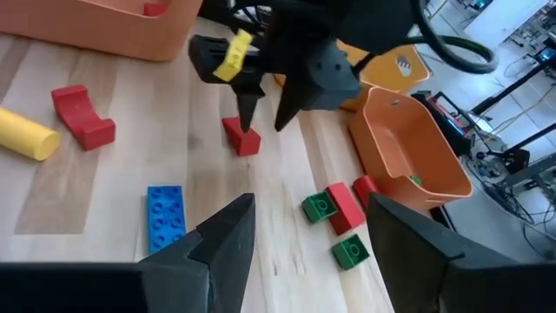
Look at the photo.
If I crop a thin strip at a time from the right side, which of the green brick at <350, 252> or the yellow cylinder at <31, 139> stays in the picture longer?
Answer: the yellow cylinder
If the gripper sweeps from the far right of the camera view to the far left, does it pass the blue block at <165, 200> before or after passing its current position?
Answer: after
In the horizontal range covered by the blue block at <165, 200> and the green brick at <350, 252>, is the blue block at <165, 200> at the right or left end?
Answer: left
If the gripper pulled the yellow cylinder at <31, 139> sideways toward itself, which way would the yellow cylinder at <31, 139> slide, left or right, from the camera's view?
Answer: right
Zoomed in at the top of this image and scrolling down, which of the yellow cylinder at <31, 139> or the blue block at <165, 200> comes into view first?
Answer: the yellow cylinder
